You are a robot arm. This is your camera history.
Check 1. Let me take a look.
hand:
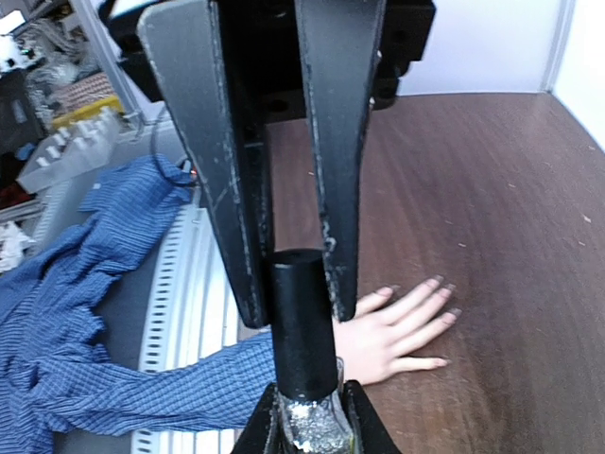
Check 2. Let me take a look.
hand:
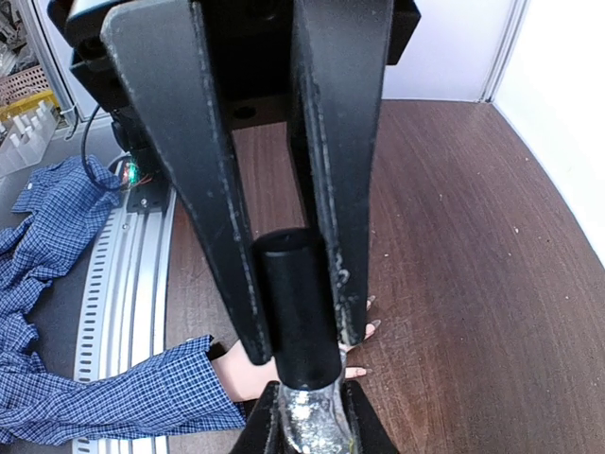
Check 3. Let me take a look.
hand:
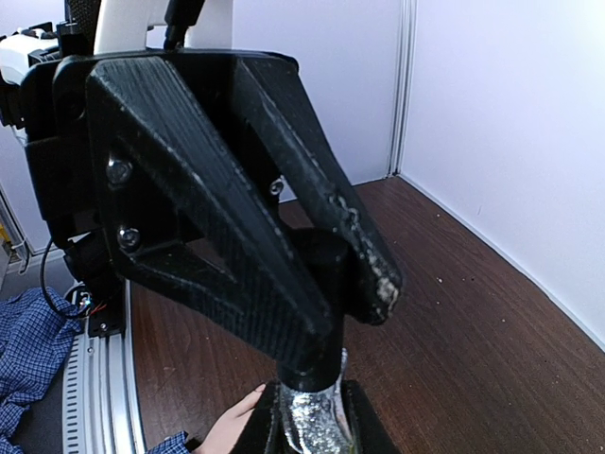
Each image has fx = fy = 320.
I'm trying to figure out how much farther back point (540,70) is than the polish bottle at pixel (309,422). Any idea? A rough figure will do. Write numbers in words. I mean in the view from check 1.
twenty inches
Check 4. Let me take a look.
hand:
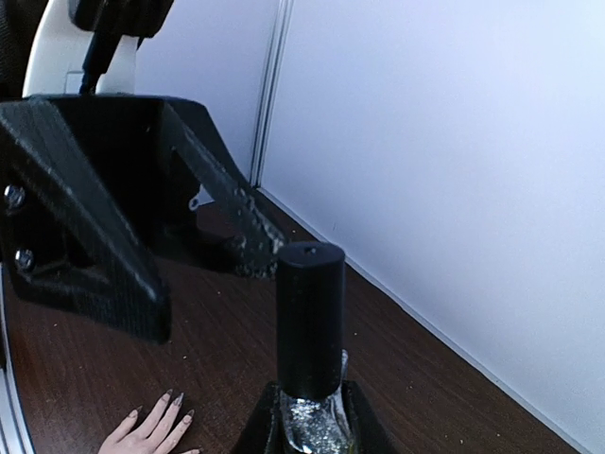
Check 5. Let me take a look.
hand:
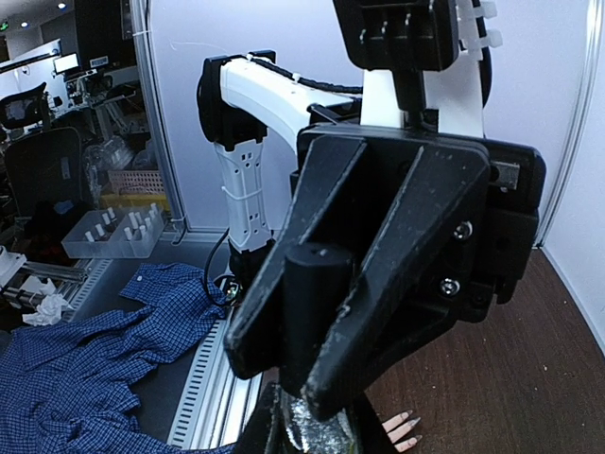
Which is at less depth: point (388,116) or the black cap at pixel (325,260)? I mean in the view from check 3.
the black cap at pixel (325,260)
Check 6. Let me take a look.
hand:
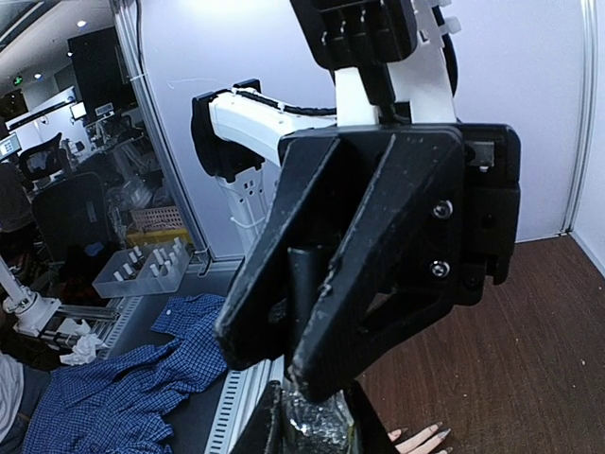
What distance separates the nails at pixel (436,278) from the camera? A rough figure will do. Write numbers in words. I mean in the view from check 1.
thirteen inches
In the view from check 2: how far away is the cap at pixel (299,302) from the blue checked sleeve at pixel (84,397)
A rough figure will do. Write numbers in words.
fourteen inches
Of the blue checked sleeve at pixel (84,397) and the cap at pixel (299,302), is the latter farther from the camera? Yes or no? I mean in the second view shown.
no
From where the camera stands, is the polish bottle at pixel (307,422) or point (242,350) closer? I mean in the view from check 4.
the polish bottle at pixel (307,422)
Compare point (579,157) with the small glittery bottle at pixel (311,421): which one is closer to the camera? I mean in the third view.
the small glittery bottle at pixel (311,421)
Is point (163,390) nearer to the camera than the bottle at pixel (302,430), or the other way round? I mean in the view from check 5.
the bottle at pixel (302,430)
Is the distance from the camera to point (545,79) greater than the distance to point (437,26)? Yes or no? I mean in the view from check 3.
no
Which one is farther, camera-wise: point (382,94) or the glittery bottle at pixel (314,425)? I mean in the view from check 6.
point (382,94)
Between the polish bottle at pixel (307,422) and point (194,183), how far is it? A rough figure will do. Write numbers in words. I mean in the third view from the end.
four inches
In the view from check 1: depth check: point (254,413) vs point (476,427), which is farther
point (476,427)
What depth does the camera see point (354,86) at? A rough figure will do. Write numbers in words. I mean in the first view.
two inches
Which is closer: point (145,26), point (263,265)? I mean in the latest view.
point (263,265)
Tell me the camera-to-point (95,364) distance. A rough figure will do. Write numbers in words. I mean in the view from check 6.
twenty-two inches
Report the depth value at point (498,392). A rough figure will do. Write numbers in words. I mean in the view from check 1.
ten inches
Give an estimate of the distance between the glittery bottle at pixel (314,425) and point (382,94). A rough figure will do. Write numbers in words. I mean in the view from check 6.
four inches
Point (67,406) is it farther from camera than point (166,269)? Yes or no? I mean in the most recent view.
no
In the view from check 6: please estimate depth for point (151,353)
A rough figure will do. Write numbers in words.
twenty-two inches
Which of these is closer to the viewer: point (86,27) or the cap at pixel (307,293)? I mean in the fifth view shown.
the cap at pixel (307,293)
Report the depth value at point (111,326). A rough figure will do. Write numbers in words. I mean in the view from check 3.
seventeen inches
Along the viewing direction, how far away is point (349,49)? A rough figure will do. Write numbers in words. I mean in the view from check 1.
two inches
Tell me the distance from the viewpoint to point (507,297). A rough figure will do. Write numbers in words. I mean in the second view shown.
fifteen inches
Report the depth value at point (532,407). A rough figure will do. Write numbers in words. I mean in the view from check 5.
fifteen inches
